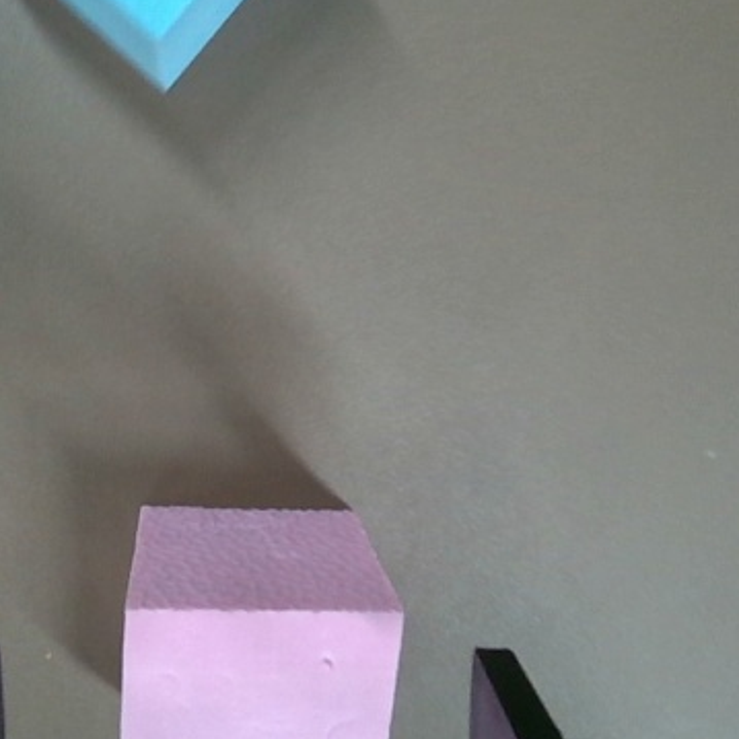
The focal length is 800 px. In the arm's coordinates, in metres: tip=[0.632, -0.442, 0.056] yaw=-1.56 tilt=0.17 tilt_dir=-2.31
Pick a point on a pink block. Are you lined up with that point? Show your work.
Pink block: pixel (264, 614)
Spot straight below the gripper: (235, 686)
Offset right in the picture ≈ 0.006 m
Offset up in the picture ≈ 0.016 m
Picture right, in the arm's axes = (cos(yaw), sin(yaw)) = (cos(-1.56), sin(-1.56)) = (0.011, -1.000)
Picture up, in the arm's axes = (-sin(yaw), cos(yaw)) = (1.000, 0.011)
Move = offset right × picture right + offset up × picture up = 0.006 × (0.011, -1.000) + 0.016 × (1.000, 0.011) = (0.016, -0.006) m
Goal = tip + move = (0.632, -0.442) + (0.016, -0.006) = (0.648, -0.448) m
Length of the move = √(0.016² + (-0.006)²) = 0.017 m
Lined up (within 0.02 m)? 0.017 < 0.02, so yes
